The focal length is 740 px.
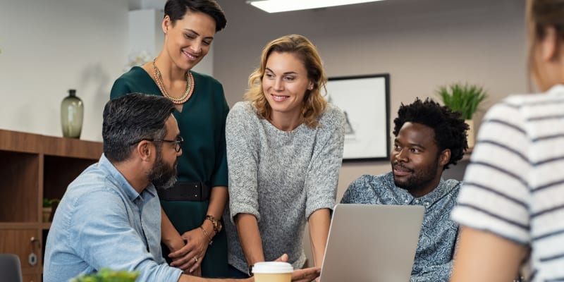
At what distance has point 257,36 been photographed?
5867 mm

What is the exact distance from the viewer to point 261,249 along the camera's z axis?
2.20 metres

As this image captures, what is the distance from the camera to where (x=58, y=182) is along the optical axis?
4328 mm

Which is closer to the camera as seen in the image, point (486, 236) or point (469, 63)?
point (486, 236)

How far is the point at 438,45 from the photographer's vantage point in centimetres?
531

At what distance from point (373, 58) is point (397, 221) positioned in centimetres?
365

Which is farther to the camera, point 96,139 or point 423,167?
point 96,139

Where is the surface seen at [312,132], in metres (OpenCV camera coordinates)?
(0.10, -0.03, 2.37)

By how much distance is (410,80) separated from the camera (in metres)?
5.35

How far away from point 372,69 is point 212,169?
324 cm

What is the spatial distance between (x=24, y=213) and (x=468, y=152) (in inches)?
111

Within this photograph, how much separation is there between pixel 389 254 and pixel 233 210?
1.71 feet

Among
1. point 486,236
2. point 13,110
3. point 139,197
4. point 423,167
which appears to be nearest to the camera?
point 486,236

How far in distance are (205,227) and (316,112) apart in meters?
0.52

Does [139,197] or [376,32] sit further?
[376,32]

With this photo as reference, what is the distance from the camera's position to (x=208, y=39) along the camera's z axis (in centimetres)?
241

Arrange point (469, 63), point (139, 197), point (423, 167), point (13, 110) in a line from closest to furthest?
point (139, 197), point (423, 167), point (13, 110), point (469, 63)

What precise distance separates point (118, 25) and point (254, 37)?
1185 mm

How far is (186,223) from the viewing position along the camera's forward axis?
7.52ft

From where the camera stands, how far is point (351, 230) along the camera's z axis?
184 centimetres

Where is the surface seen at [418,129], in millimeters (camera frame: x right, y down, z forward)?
(500, -43, 2707)

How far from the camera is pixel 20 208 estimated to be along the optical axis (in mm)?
3855

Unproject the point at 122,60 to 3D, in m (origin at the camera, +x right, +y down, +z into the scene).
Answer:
(-1.11, -0.55, 5.12)
